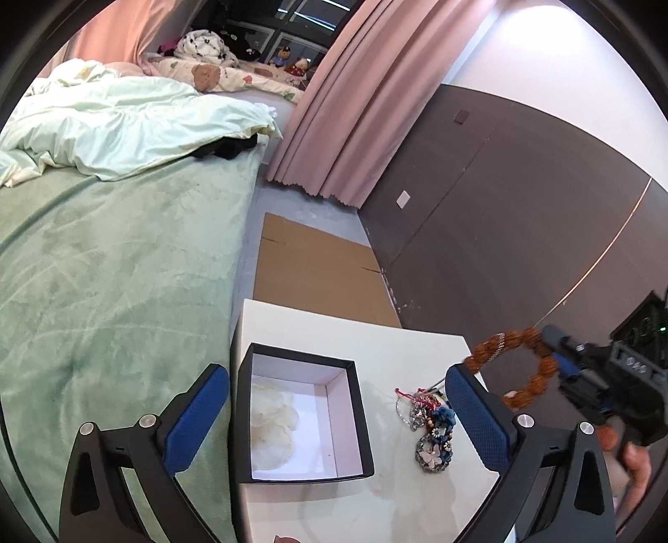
- Would you say the black box @ [359, 419] or the white table @ [334, 334] is farther from the camera?
- the white table
- ok so the surface at [322, 123] and the surface at [335, 205], which one is further away from the camera in this shot
- That would be the surface at [335, 205].
- Measure how far the black box @ [359, 419] and the white table @ [334, 334] are from each other. Round it.
- My estimate is 6 inches.
- which of the surface at [512, 312] and the surface at [252, 223] does the camera see from farther away
- The surface at [252, 223] is further.
